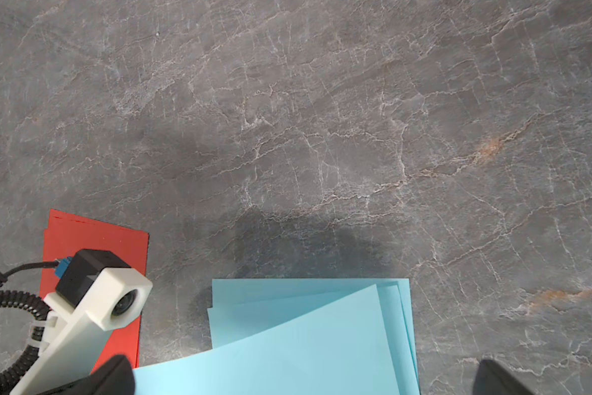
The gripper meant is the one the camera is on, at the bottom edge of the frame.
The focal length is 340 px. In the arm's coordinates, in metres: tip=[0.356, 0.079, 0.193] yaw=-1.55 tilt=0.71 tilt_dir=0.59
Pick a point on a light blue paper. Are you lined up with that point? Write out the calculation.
Light blue paper: pixel (240, 321)
Going straight down, the gripper lands at: (401, 283)
Offset right in the picture ≈ -0.150 m
Offset up in the picture ≈ -0.043 m
Picture right, in the arm's axes = (cos(yaw), sin(yaw)) = (cos(-1.55), sin(-1.55)) = (0.021, -1.000)
Picture up, in the arm's axes = (-sin(yaw), cos(yaw)) = (1.000, 0.021)
Move = offset right × picture right + offset up × picture up = -0.150 × (0.021, -1.000) + (-0.043) × (1.000, 0.021) = (-0.046, 0.149) m
New position = tip + move = (0.356, 0.079) + (-0.046, 0.149) = (0.310, 0.228) m
Distance to move = √((-0.046)² + 0.149²) = 0.156 m
Lined up (within 0.02 m)? 0.156 ≥ 0.02, so no
